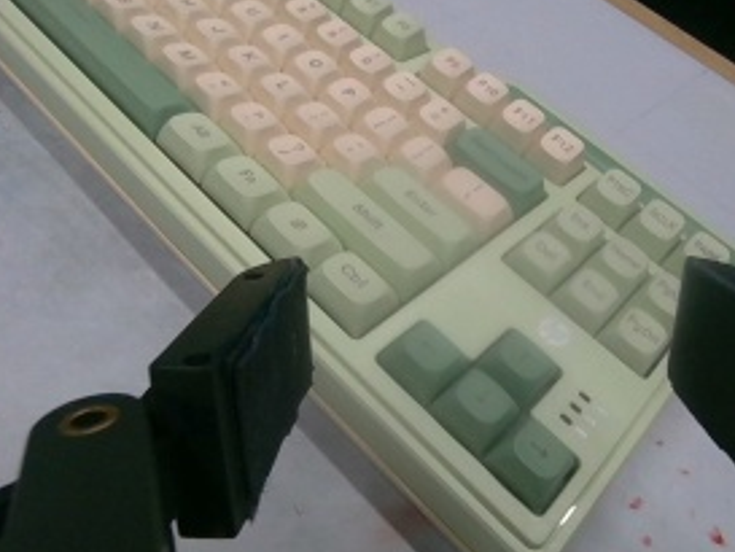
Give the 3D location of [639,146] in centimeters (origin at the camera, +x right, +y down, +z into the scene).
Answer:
(14.6, -6.9, 29.7)

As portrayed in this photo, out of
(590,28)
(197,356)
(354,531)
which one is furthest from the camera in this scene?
(590,28)

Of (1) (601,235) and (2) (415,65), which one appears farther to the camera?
(2) (415,65)

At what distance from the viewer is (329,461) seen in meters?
0.160

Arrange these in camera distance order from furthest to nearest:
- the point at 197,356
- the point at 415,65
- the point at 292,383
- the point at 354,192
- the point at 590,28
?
the point at 590,28
the point at 415,65
the point at 354,192
the point at 292,383
the point at 197,356

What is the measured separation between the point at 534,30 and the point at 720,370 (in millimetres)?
323

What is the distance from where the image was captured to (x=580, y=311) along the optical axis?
0.570ft

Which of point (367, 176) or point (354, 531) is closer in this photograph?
point (354, 531)

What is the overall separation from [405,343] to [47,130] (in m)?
0.150

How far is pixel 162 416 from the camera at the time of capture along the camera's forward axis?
72 mm

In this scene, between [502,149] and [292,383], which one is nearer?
[292,383]

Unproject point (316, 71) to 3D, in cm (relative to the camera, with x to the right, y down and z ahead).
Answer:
(-1.8, -7.5, 22.0)

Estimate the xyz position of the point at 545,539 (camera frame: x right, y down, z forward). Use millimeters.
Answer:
(42, 63, 134)

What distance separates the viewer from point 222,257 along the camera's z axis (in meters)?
0.172

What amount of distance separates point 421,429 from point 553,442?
0.110 feet

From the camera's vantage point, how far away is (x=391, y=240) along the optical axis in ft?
0.571

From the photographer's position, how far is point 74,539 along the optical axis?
0.054m

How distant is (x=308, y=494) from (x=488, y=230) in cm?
9.6

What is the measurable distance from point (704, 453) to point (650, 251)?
2.80 inches

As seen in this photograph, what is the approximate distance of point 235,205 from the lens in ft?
0.585

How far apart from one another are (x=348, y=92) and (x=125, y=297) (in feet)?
0.336

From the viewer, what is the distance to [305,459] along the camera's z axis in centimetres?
16.0

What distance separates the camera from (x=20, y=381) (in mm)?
160
